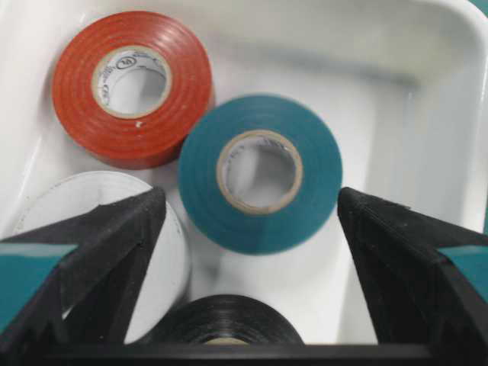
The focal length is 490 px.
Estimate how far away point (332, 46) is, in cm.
23.4
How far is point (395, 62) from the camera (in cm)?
23.2
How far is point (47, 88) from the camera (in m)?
0.236
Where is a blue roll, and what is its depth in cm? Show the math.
Location: (256, 230)
Endpoints: (178, 174), (341, 174)
Apparent span = 341 − 178 = 163 px
Actual span ≈ 7.0 cm
Distance = focal length × actual span / apparent span = 490 × 7.0 / 163 = 21.0 cm
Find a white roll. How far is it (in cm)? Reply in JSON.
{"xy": [77, 194], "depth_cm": 20.5}
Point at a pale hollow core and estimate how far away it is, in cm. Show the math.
Location: (260, 169)
Endpoints: (217, 171), (302, 171)
Apparent span = 302 − 217 = 85 px
Actual span ≈ 3.6 cm
Distance = focal length × actual span / apparent span = 490 × 3.6 / 85 = 20.8 cm
